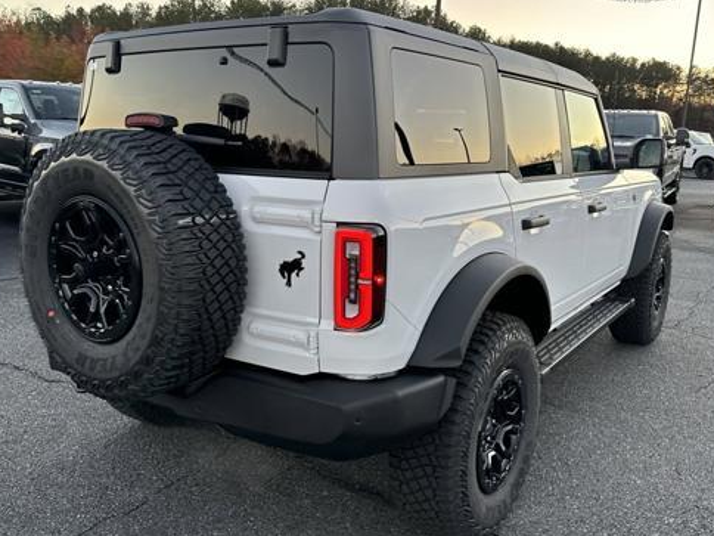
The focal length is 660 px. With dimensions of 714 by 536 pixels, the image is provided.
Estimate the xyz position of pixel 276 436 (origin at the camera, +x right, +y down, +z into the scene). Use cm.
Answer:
(-27, 56, 221)

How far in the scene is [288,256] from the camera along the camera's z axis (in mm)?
2172

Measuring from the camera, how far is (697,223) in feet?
39.9

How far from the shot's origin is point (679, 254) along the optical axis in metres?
9.03

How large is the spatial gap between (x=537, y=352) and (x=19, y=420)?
8.88 ft

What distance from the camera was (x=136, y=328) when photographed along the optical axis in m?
2.15

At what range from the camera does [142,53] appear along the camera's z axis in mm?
2743

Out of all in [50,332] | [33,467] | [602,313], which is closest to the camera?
[50,332]

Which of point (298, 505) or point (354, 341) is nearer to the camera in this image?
point (354, 341)

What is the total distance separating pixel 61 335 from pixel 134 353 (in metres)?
0.43

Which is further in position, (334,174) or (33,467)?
(33,467)

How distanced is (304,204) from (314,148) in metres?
0.22

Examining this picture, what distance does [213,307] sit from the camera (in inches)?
84.2

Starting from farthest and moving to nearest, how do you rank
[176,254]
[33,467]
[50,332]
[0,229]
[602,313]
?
1. [0,229]
2. [602,313]
3. [33,467]
4. [50,332]
5. [176,254]

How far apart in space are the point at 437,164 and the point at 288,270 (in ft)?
2.33

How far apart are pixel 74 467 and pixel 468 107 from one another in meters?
2.39

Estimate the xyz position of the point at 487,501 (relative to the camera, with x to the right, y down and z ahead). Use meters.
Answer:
(0.51, 0.90, 2.57)

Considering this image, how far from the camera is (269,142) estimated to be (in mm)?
2332

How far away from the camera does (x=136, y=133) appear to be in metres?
2.27

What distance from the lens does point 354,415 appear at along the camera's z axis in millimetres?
2099

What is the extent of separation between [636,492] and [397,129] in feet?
6.54

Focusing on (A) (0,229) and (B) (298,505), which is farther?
(A) (0,229)

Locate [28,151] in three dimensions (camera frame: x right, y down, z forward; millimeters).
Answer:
(-4457, -1588, 9127)
